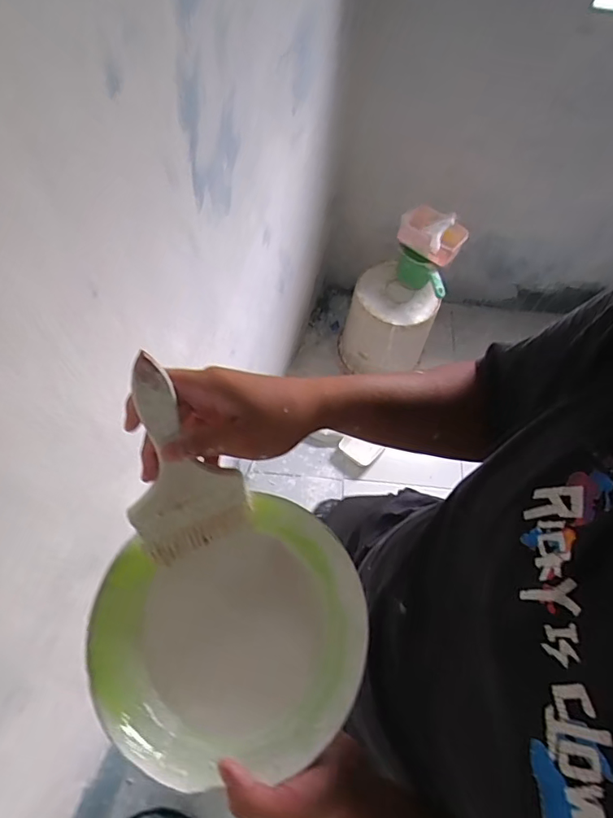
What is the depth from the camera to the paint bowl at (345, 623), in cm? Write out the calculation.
Edge pixels: (269, 494), (269, 783)
Real size across the line of sight ≈ 23.6 cm
Apparent size = 783 − 494 = 289 px
Focal length ≈ 500 px
Depth = focal length × real size / apparent size = 500 × 23.6 / 289 = 40.8 cm
